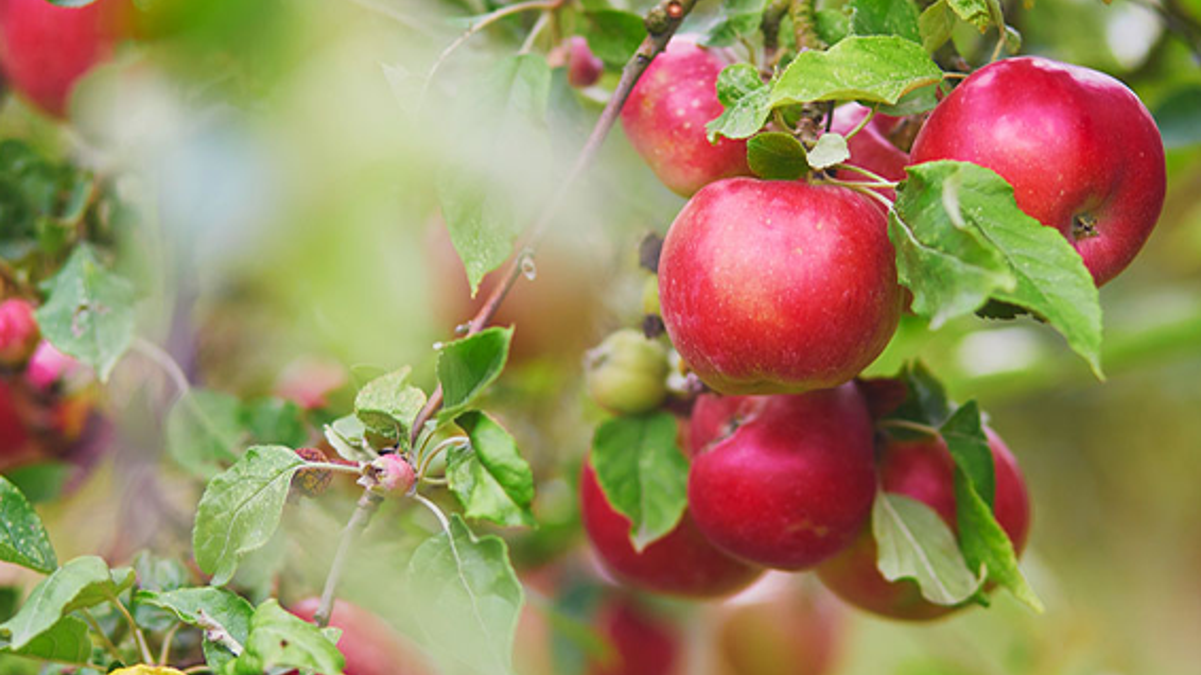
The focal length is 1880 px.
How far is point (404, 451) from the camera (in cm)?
58.2
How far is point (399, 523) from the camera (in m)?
0.744
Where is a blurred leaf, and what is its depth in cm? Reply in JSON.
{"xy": [987, 253], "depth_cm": 51.7}
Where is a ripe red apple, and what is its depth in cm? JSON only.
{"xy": [1059, 151], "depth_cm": 56.3}
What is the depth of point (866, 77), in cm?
55.1
